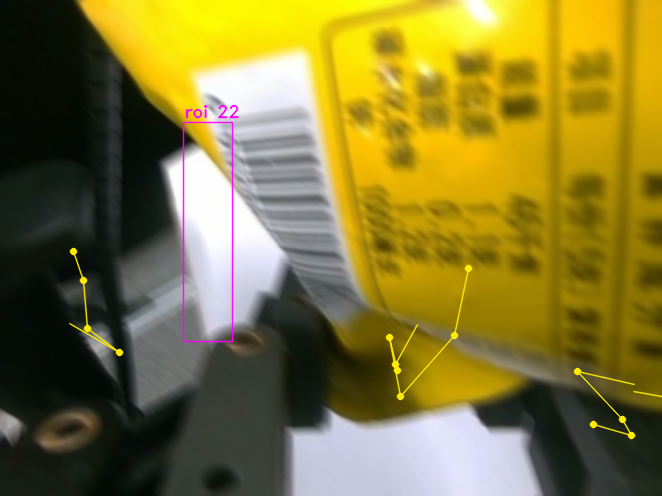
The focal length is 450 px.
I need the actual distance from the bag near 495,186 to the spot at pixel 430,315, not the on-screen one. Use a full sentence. The distance from the bag near 495,186 to the spot at pixel 430,315 is 2.1 cm.
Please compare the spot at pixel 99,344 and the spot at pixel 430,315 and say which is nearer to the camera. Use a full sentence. Between the spot at pixel 99,344 and the spot at pixel 430,315, the one that comes first in depth is the spot at pixel 430,315.
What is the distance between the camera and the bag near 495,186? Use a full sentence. The z-distance from the camera to the bag near 495,186 is 5.3 cm.
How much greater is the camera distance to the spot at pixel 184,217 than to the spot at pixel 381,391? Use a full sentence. Behind the spot at pixel 381,391, at a greater camera distance, sits the spot at pixel 184,217, by 24.6 cm.
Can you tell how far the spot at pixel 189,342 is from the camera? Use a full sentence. The range from the camera to the spot at pixel 189,342 is 120.8 cm.
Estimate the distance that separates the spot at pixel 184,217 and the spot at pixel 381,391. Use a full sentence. Going straight from the spot at pixel 184,217 to the spot at pixel 381,391 covers 27.5 cm.
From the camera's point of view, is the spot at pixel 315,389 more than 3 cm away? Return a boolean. True
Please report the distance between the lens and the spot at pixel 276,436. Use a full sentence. As far as I can tell, the spot at pixel 276,436 is 5.5 cm from the camera.
